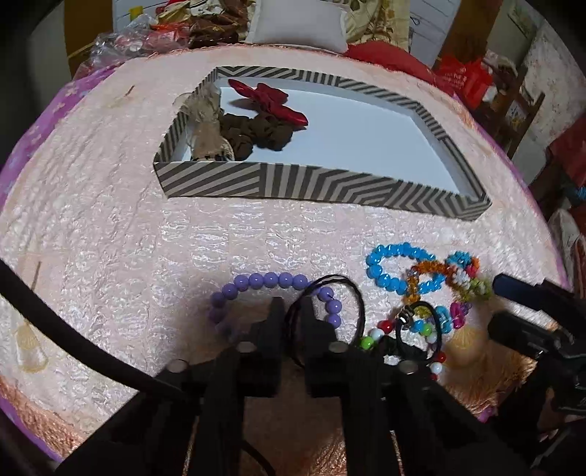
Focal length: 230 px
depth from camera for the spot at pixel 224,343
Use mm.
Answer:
117
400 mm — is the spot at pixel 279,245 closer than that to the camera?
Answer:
yes
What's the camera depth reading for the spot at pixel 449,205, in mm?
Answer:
179
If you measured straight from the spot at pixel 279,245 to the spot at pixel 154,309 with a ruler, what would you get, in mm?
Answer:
94
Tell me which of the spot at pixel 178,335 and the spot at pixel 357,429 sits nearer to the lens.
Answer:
spot at pixel 357,429
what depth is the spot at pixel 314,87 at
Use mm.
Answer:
272
